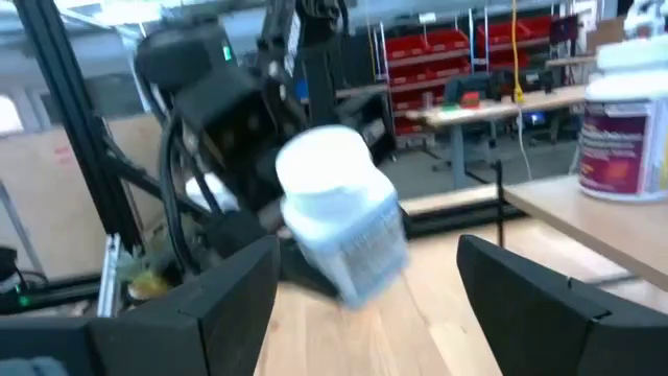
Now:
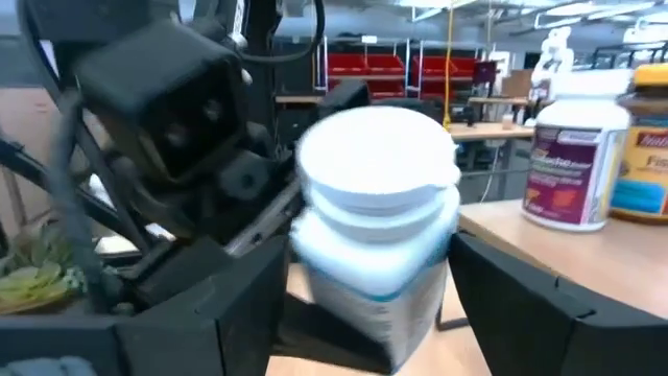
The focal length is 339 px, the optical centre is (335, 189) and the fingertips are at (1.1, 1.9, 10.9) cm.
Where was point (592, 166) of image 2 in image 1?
[644, 137]
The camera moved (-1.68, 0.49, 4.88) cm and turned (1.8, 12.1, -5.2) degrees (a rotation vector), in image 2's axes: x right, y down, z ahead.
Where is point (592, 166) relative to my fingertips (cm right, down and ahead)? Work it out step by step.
In image 1: (644, 137)
Lens distortion: small
Corrected for the turn = (644, 137) rotated by (-1.8, -12.1, 5.2) degrees = (534, 176)
Parallax in x = 534 - 592 = -58 px
Pixels from centre = 534 - 335 = 199 px
Depth = (focal length × move right - pixels from centre × move ahead) / parallax = (339 × (-1.68) - 199 × 4.88) / (-58) = (-569.52 - 971.12) / (-58) = -1540.64 / (-58) = 26.6 cm
Right of the camera ≈ 20.4 cm
Down from the camera ≈ -1.8 cm
Offset = (right, down, depth) - fingertips = (20.4, -1.8, 26.6) - (1.1, 1.9, 10.9) = (19.3, -3.7, 15.7) cm
Between the fingers? no
